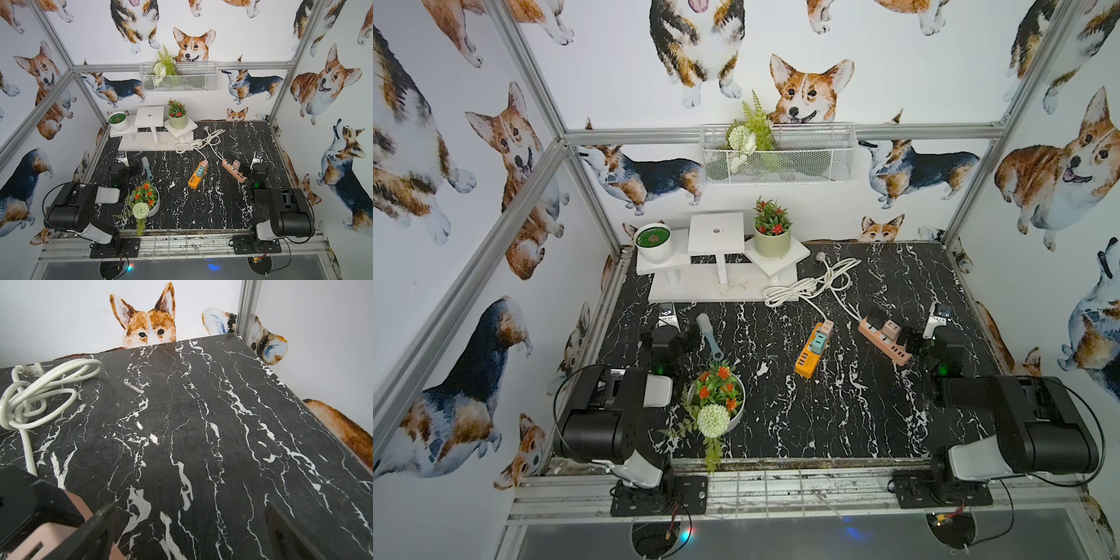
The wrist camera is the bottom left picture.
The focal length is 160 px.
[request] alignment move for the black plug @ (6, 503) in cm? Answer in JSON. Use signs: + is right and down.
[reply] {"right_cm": -11.0, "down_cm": -0.6}
